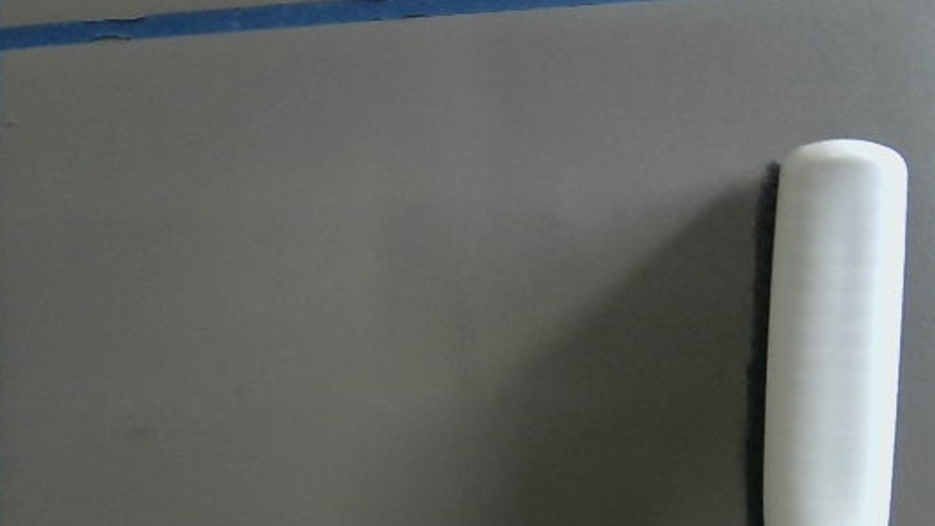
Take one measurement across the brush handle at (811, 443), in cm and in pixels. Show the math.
Real size ≈ 3.9 cm
Endpoints: (766, 441), (892, 447)
Apparent size = sqrt((892 - 766)^2 + (447 - 441)^2) = 126 px
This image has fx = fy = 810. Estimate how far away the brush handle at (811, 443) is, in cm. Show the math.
Depth = focal length * real size / apparent size = 810 * 3.9 / 126 = 25.1 cm
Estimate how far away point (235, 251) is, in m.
0.34
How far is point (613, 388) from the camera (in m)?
0.32
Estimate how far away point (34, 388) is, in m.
0.35
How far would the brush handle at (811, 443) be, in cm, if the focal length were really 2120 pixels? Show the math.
Depth = focal length * real size / apparent size = 2120 * 3.9 / 126 = 65.6 cm
